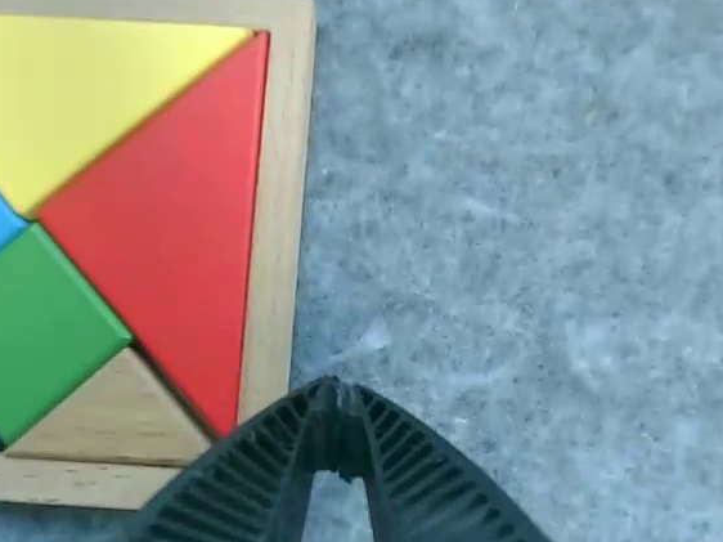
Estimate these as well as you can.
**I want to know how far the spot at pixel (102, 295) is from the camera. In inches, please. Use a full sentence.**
The spot at pixel (102, 295) appears at a camera distance of 5.5in.

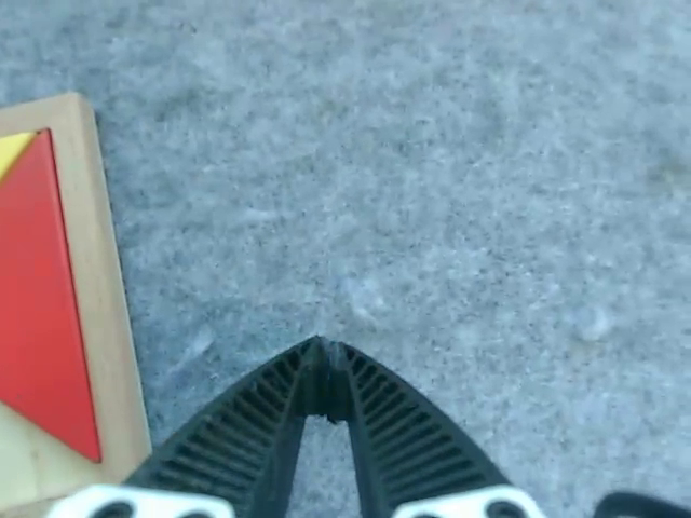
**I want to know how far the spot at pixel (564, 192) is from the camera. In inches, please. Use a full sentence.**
The spot at pixel (564, 192) appears at a camera distance of 6.0in.

